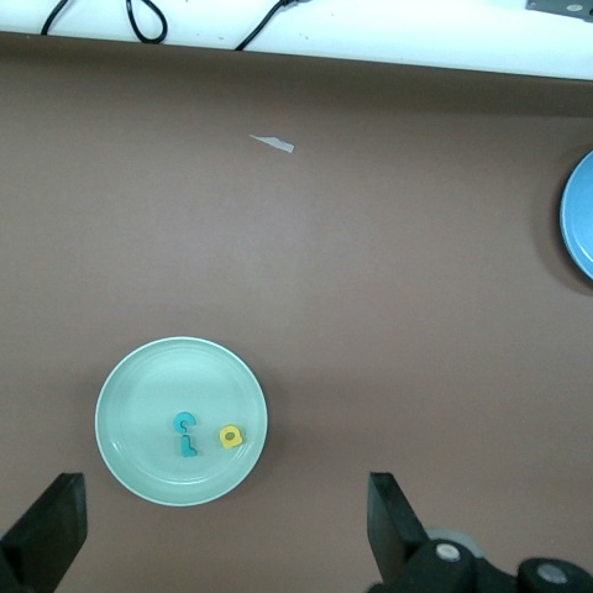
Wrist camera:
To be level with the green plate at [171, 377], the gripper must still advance 405 millimetres.
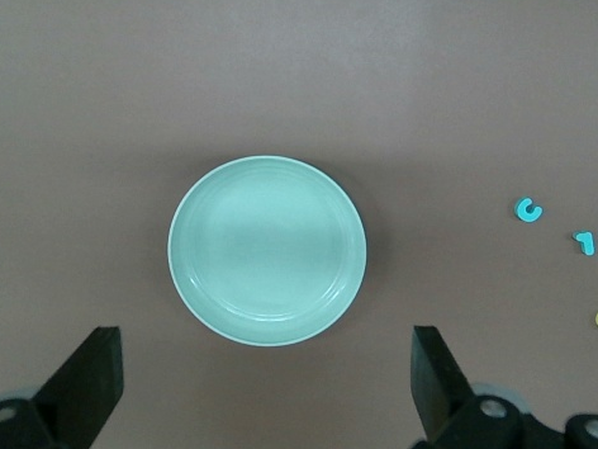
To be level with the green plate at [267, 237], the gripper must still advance 342 millimetres.
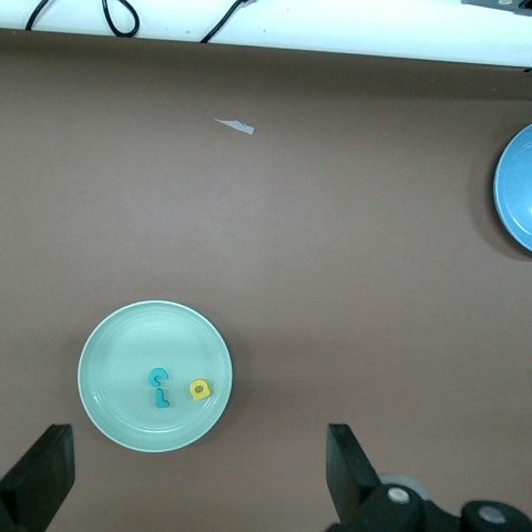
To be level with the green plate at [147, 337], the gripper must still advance 406 millimetres.
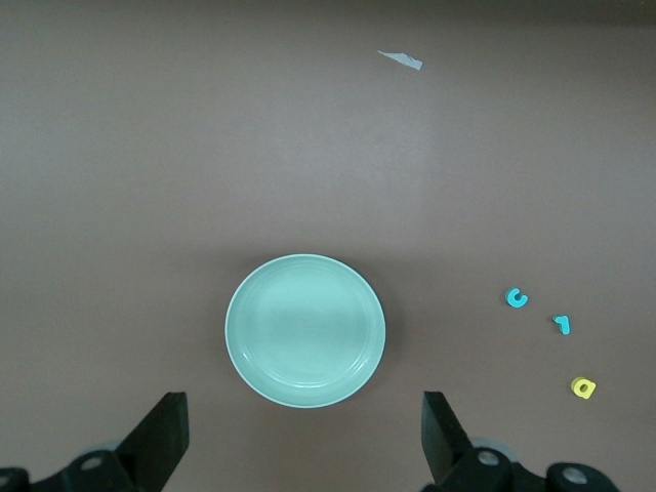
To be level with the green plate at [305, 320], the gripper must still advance 342 millimetres.
